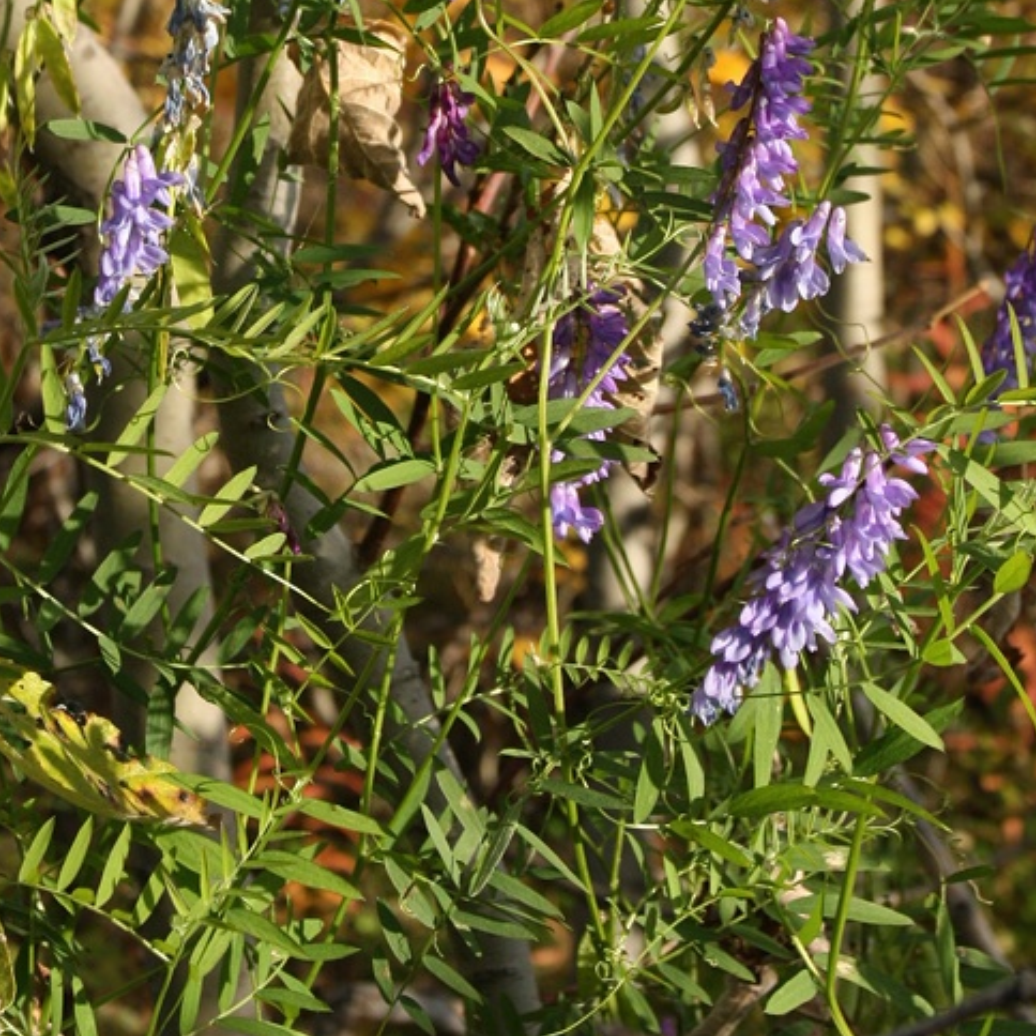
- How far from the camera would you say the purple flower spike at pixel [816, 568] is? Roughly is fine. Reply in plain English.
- Somewhere near 59 cm.
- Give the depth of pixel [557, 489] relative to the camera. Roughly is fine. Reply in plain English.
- I'd say 62 cm.
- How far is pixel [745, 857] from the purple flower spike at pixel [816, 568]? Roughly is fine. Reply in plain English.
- Straight line: 5 cm.
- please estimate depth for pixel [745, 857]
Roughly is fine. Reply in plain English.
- It's 58 cm away.
